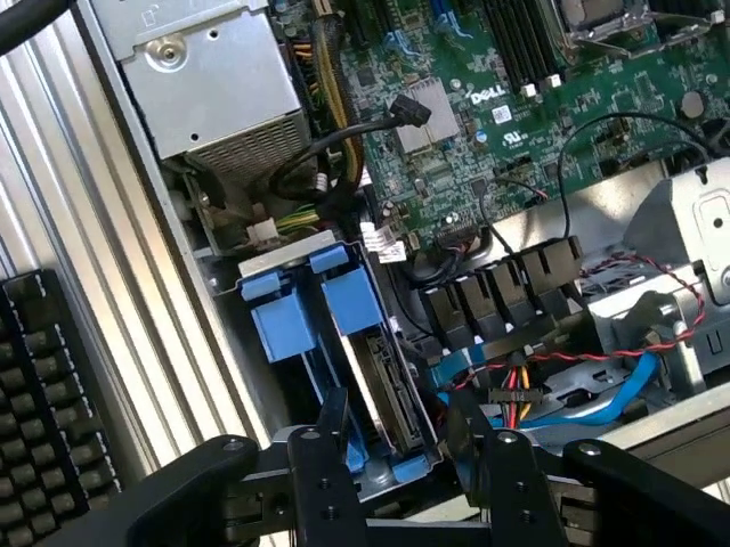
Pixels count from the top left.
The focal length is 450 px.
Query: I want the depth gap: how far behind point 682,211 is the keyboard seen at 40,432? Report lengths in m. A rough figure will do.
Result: Roughly 0.04 metres farther from the camera.
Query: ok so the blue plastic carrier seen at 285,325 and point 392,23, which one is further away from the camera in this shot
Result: Point 392,23 is deeper.
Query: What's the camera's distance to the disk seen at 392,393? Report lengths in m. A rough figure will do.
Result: The disk seen at 392,393 sits about 0.21 metres away.
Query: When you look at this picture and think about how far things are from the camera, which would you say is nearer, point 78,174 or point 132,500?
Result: I'd say point 132,500.
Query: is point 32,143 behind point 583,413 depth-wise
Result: Yep
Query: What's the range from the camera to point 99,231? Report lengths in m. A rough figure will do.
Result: Around 0.35 metres.
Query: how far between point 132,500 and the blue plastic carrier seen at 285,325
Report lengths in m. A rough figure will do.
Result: About 0.12 metres, straight-line.
